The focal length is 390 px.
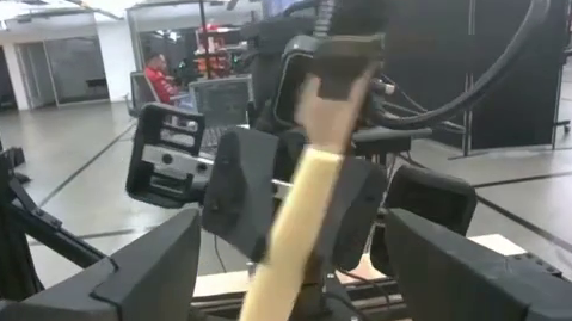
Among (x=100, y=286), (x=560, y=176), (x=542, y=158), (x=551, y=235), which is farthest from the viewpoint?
(x=542, y=158)

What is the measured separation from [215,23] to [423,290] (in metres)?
5.205

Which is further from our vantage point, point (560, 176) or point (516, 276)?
point (560, 176)

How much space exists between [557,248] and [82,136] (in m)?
4.968

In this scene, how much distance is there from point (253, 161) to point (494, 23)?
157.92 inches

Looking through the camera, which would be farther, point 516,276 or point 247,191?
point 247,191

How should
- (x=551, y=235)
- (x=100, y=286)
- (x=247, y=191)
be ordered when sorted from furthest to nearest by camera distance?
(x=551, y=235)
(x=247, y=191)
(x=100, y=286)

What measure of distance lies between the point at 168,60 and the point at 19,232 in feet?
15.876

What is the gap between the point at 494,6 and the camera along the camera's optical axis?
3501mm

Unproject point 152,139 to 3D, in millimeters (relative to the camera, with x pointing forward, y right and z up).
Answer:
(218, -77, 12)

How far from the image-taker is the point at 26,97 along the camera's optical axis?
4.803m

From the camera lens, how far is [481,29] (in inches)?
141.70

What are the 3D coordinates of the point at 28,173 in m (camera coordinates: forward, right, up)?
(4.123, -2.904, -0.148)

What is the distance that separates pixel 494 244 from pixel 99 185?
374.4 cm

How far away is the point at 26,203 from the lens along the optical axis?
429 millimetres

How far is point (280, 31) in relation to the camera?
27.2 centimetres

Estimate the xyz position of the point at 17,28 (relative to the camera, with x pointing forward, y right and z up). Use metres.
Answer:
(4.635, -3.431, 1.694)

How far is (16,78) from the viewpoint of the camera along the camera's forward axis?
474.5 cm

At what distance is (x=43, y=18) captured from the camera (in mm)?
4660

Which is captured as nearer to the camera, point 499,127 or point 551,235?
point 551,235

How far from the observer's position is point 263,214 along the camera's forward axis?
0.517ft

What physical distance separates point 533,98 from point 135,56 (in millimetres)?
4481

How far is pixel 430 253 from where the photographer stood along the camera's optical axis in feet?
0.280
